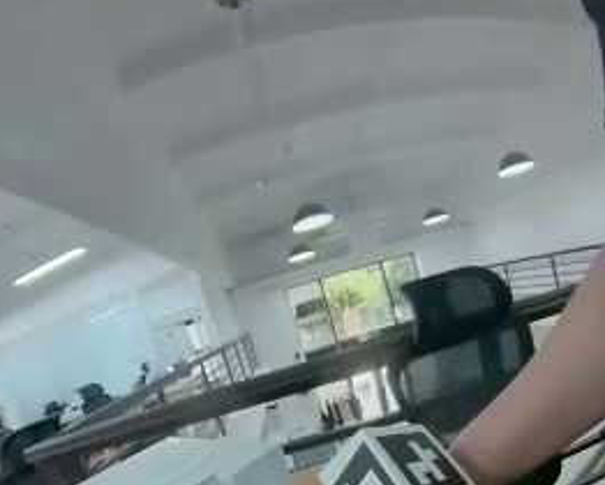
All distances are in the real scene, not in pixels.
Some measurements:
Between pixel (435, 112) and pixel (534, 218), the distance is 3.00 metres.
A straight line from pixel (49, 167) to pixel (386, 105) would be 3.89 metres long.
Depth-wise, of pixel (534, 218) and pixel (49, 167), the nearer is pixel (49, 167).
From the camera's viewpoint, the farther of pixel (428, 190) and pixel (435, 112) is pixel (428, 190).
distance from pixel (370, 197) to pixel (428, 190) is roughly 1.12 metres
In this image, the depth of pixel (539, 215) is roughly 6.05 metres.
